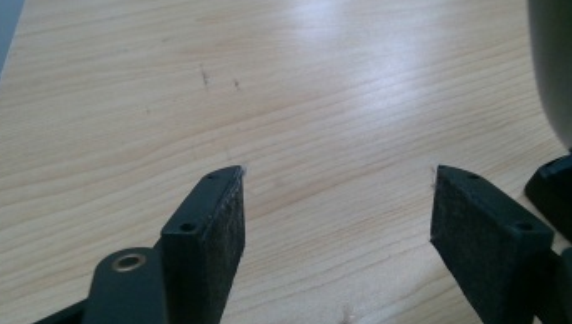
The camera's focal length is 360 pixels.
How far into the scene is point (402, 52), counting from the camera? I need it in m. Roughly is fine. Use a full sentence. From where the picture was taken, point (402, 52) is about 0.28 m away.
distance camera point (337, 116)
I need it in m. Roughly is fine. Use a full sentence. The range from the camera to point (337, 116) is 0.23 m.
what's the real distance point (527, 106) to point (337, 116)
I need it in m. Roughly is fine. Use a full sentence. The segment joining point (527, 106) and point (337, 116) has a length of 0.12 m.
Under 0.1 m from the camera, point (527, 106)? No
